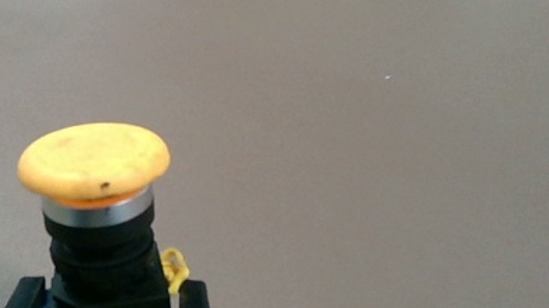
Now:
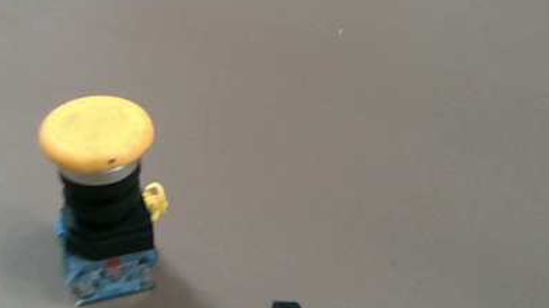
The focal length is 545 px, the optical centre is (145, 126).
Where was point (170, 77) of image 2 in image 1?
[191, 124]
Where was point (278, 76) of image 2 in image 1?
[317, 128]
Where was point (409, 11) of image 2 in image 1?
[466, 56]
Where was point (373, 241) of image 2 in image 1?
out of view
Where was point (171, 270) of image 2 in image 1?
out of view
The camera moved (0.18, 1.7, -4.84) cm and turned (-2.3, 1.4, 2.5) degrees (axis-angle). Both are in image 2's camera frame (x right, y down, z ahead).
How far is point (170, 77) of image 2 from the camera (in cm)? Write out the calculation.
In image 1: (191, 124)
Lens distortion: small
With the camera's turn undone = (191, 124) rotated by (2.3, -1.4, -2.5) degrees = (177, 100)
Disparity in y = 100 - 77 = 23 px
Pixels from centre = 100 - 126 = -26 px
Depth = (focal length · move down - pixels from centre · move ahead) / disparity = (545 · 1.7 - (-26) · (-4.84)) / 23 = (926.5 - 125.84) / 23 = 800.66 / 23 = 34.8 cm
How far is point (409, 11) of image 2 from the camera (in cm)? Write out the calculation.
In image 1: (466, 56)
Lens distortion: small
With the camera's turn undone = (466, 56) rotated by (2.3, -1.4, -2.5) degrees = (447, 21)
Disparity in x = 447 - 409 = 38 px
Pixels from centre = 447 - 145 = 302 px
Depth = (focal length · move right - pixels from centre · move ahead) / disparity = (545 · 0.18 - 302 · (-4.84)) / 38 = (98.1 - (-1461.68)) / 38 = 1559.78 / 38 = 41.0 cm
